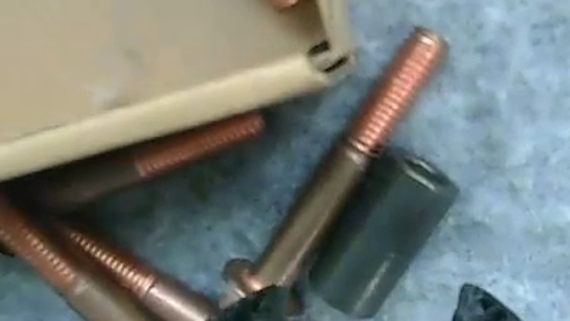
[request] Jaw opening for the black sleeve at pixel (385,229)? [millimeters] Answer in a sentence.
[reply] Measured across, the black sleeve at pixel (385,229) comes to 18 millimeters.
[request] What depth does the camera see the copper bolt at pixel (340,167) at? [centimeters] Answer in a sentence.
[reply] Along the camera's viewing axis, the copper bolt at pixel (340,167) is 13.8 centimeters out.
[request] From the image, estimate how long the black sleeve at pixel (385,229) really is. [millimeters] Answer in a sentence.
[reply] End to end, the black sleeve at pixel (385,229) spans about 37 millimeters.
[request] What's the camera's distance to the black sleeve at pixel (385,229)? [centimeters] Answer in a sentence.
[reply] The black sleeve at pixel (385,229) has a depth from the camera of 13.4 centimeters.
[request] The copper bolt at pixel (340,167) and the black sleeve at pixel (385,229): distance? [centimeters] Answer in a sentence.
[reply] Measured in 3D, the distance from the copper bolt at pixel (340,167) to the black sleeve at pixel (385,229) is 1.6 centimeters.
